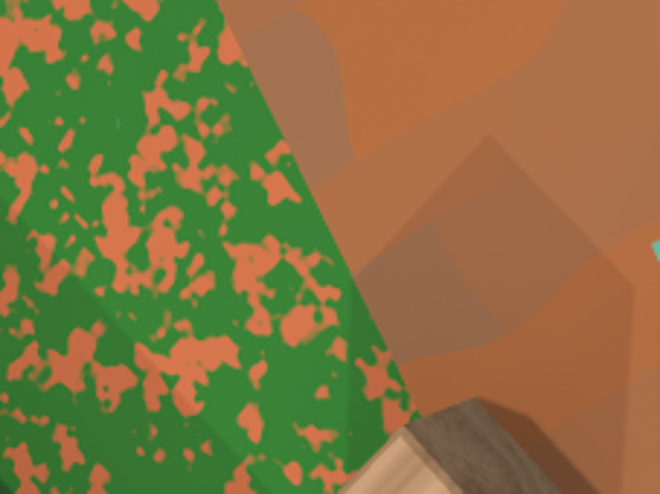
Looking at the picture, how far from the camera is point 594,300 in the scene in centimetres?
22.9

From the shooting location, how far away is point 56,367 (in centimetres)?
28.5

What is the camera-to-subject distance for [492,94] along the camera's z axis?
9.34 inches

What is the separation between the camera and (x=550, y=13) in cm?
23.2
